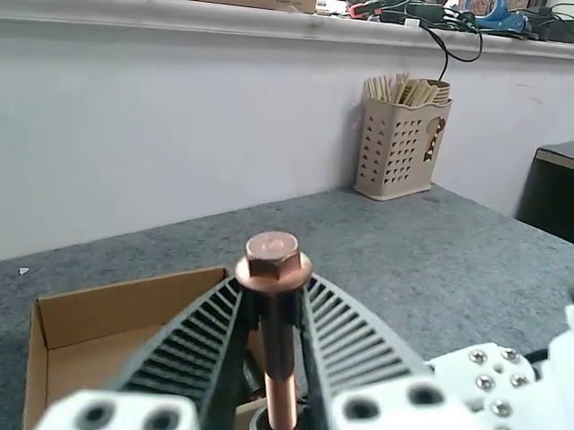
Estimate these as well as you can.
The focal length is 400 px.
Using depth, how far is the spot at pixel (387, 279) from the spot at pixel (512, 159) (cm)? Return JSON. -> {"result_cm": 52.5}
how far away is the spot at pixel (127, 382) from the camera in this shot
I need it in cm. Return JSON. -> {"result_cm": 8.3}
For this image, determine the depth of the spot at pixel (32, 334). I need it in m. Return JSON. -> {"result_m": 0.283}
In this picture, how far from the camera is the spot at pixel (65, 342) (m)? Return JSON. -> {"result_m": 0.325}
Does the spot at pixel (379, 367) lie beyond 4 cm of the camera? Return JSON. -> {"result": true}
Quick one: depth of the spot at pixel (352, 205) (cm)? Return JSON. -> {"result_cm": 63.4}
